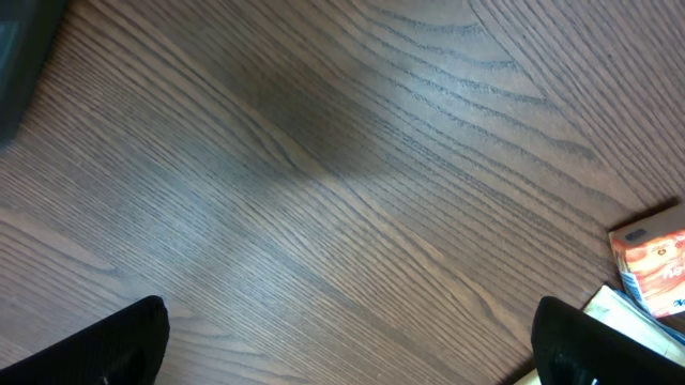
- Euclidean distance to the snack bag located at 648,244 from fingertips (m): 0.250
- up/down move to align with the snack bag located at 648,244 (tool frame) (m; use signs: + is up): -0.062
